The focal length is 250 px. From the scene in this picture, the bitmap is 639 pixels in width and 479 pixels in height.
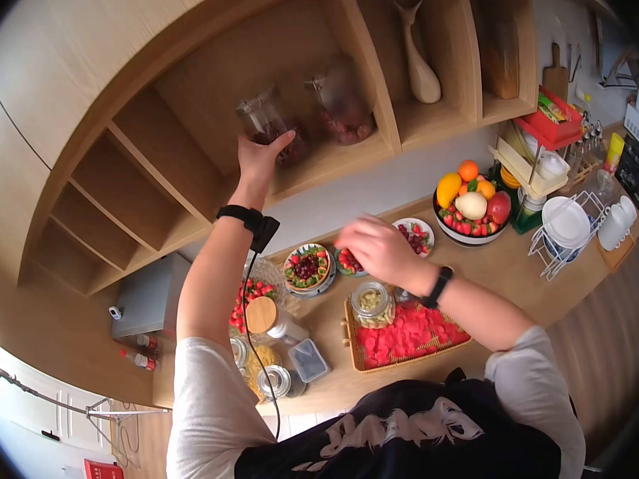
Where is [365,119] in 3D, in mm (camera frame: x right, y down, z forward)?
(91, -229, 426)

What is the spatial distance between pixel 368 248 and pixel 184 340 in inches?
11.41

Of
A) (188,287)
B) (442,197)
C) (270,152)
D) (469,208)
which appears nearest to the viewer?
(188,287)

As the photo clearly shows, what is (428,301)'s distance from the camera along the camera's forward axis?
0.351 m

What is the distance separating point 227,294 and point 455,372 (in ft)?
1.494

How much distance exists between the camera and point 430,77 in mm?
413

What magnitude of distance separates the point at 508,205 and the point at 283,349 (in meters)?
0.797

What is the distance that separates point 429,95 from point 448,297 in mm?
425

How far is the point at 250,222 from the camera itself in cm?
38.7

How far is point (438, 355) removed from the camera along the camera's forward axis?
0.542 m

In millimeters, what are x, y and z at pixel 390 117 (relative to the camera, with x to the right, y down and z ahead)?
(121, -204, 362)

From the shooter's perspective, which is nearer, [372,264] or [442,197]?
[372,264]

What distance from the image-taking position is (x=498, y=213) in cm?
49.9

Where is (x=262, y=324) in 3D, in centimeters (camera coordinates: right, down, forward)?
(-13.9, 20.8, 56.5)

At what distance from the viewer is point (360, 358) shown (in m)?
0.646

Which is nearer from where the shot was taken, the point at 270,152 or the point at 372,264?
the point at 372,264

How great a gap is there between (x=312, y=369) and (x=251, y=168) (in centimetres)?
57.6

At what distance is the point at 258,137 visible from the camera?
460mm

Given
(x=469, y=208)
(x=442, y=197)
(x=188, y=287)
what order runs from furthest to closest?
(x=442, y=197), (x=469, y=208), (x=188, y=287)

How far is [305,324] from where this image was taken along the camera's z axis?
761mm

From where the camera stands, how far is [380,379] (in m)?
0.582

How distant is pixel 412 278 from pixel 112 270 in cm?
85.3
